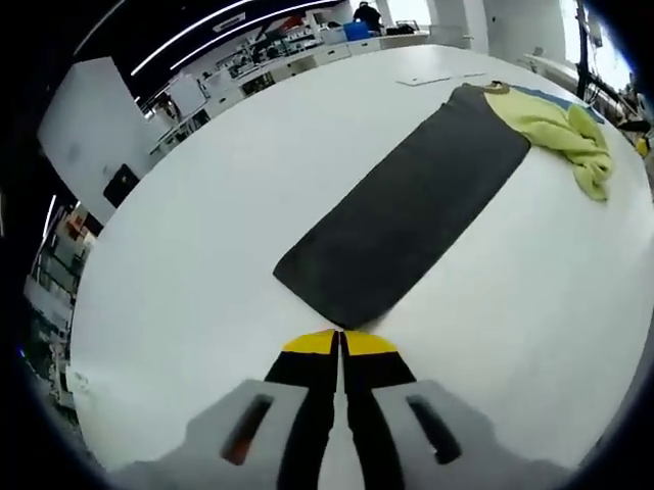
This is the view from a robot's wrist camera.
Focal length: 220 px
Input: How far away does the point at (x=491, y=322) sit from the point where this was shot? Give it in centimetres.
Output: 10.3 centimetres.
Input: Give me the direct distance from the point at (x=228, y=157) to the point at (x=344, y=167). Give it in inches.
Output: 10.0 inches.
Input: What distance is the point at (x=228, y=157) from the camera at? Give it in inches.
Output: 13.5 inches.
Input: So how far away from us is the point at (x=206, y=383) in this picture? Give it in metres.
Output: 0.125 metres.
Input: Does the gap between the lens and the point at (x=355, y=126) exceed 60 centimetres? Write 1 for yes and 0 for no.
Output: 0
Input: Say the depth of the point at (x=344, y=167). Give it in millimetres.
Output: 222 millimetres.
